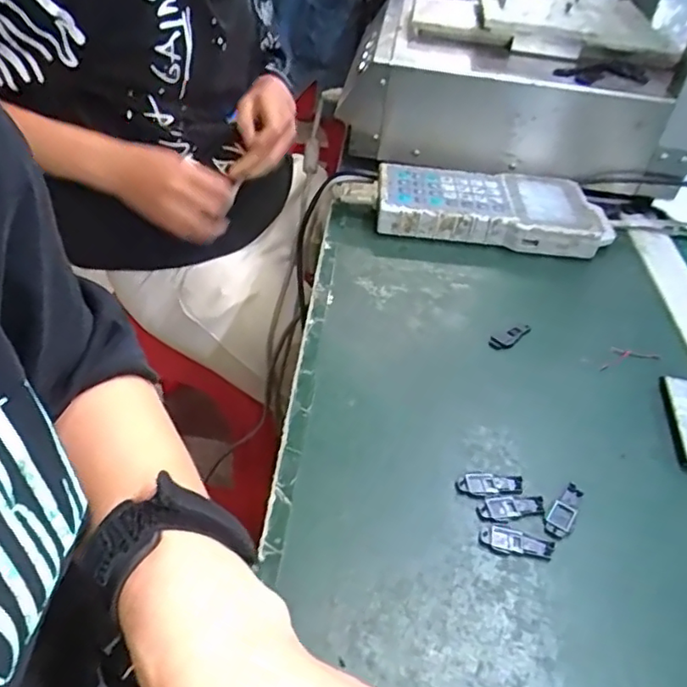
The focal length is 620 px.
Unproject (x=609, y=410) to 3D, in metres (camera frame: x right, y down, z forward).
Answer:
(0.182, 0.046, 0.423)

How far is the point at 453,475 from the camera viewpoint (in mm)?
371

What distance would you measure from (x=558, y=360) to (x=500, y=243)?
151 mm

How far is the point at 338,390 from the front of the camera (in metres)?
0.42

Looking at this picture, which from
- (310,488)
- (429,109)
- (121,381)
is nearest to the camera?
(121,381)

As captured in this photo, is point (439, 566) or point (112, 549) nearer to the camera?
point (112, 549)

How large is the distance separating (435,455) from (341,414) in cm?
6.6

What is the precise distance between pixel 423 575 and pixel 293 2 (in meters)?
1.55

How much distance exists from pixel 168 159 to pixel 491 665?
561 mm

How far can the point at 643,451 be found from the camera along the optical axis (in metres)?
0.40

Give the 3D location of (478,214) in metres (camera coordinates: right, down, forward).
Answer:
(0.122, -0.116, 0.555)

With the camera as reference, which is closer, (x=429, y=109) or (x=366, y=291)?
(x=366, y=291)

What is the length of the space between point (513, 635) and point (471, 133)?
0.49 meters

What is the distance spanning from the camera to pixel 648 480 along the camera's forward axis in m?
0.39

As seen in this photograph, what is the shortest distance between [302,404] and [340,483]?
64 mm

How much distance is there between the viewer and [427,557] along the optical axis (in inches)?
13.04

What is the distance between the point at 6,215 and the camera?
0.22 meters

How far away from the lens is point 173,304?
0.80 metres

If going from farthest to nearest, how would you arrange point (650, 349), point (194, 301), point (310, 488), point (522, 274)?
1. point (194, 301)
2. point (522, 274)
3. point (650, 349)
4. point (310, 488)

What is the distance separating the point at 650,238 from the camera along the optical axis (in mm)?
618

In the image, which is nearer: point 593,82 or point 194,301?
point 593,82

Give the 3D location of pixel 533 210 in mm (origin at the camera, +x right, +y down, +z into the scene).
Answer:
(175, -122, 567)

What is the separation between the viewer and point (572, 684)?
0.946 feet
